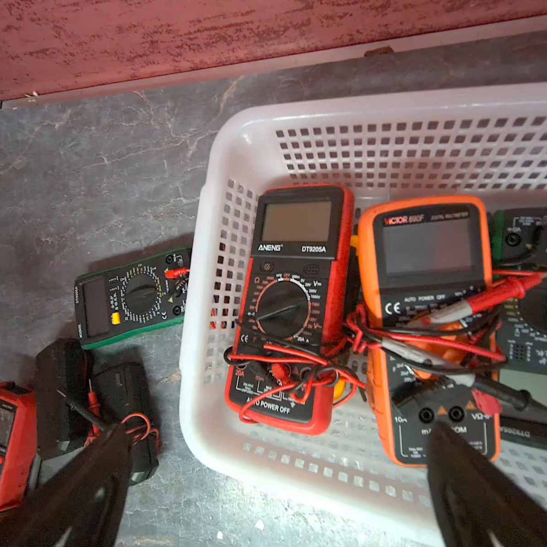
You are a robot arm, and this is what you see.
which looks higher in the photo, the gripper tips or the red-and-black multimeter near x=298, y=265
In the photo, the red-and-black multimeter near x=298, y=265 appears higher than the gripper tips.
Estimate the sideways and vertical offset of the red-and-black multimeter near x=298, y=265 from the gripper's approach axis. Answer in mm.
Move the gripper 19mm right and 23mm down.
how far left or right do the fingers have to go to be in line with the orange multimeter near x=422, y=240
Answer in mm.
Maybe 99mm right.
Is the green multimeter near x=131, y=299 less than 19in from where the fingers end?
Yes
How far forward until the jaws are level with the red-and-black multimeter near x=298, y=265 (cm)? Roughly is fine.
17cm more.
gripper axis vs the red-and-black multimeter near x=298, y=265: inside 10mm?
No
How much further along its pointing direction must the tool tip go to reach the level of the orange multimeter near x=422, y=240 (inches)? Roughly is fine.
5in forward.
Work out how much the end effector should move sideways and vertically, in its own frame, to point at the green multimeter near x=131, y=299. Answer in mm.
Go 169mm left and 104mm down.
